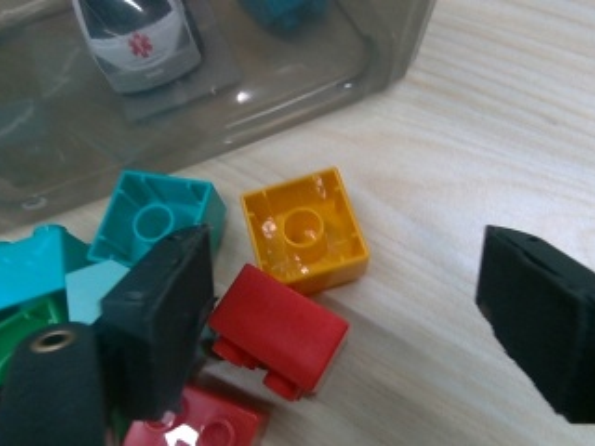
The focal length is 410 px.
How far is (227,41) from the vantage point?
0.18 meters

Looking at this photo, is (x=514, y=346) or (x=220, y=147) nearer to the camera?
(x=514, y=346)

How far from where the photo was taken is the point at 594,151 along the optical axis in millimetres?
146

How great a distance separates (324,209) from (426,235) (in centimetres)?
3.8

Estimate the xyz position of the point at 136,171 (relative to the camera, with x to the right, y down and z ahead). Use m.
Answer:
(-0.053, -0.017, 0.135)

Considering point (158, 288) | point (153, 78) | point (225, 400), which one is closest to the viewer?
point (158, 288)

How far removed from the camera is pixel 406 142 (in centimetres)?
15.5

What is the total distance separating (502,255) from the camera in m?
0.08

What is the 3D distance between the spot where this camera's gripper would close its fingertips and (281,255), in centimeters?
2.2

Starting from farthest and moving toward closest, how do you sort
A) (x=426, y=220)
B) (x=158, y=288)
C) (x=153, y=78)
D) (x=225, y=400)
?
(x=153, y=78)
(x=426, y=220)
(x=225, y=400)
(x=158, y=288)

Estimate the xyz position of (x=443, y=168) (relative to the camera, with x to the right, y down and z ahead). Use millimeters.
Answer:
(55, -21, 149)

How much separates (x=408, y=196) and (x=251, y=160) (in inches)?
2.41

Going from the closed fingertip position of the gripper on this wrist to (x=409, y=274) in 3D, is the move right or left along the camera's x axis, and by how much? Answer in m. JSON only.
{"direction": "right", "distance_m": 0.026}

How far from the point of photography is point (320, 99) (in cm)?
16.5

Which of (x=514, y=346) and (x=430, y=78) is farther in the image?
(x=430, y=78)

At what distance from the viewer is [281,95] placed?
167 mm

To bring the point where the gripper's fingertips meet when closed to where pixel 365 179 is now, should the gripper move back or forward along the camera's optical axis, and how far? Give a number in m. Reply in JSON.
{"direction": "forward", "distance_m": 0.039}

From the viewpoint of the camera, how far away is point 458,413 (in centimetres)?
11.7

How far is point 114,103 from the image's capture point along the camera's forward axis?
0.558 feet

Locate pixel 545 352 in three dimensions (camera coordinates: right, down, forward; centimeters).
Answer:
(4.4, 2.3, 6.9)

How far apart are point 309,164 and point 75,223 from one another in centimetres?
9.1

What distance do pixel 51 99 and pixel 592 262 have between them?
0.727ft

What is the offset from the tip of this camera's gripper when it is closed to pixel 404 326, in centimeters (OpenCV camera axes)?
(2.2, 2.7, 1.6)

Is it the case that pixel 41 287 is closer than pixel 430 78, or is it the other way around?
pixel 41 287

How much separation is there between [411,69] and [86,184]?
0.14 metres

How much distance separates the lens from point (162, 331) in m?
0.07

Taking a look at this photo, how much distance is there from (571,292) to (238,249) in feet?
0.34
